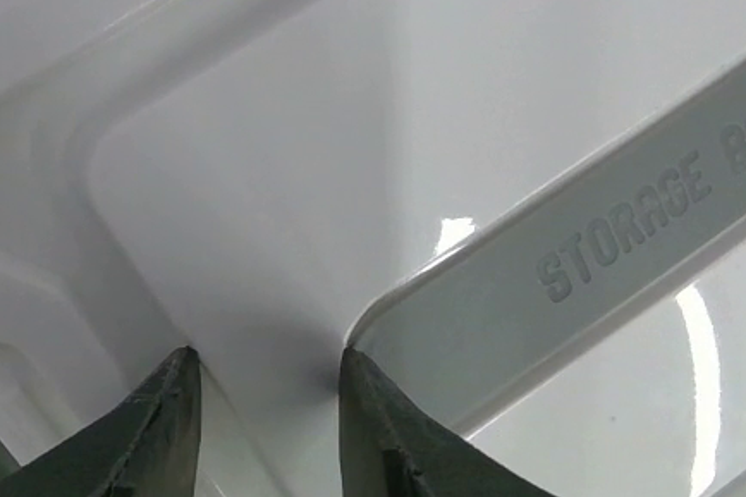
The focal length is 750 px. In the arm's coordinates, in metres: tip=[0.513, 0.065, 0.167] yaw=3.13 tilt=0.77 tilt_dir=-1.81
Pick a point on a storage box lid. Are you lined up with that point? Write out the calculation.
Storage box lid: pixel (356, 116)
Where the gripper would land if it went straight down: (267, 364)
Offset right in the picture ≈ 0.016 m
Offset up in the picture ≈ 0.049 m
Picture right, in the arm's axes = (cos(yaw), sin(yaw)) = (cos(3.13), sin(3.13)) = (-1.000, 0.012)
Picture up, in the arm's axes = (-sin(yaw), cos(yaw)) = (-0.012, -1.000)
Move = offset right × picture right + offset up × picture up = 0.016 × (-1.000, 0.012) + 0.049 × (-0.012, -1.000) = (-0.017, -0.049) m
New position = tip + move = (0.513, 0.065) + (-0.017, -0.049) = (0.496, 0.016) m
Distance to move = √((-0.017)² + (-0.049)²) = 0.052 m
Lined up (within 0.02 m)? 0.052 ≥ 0.02, so no
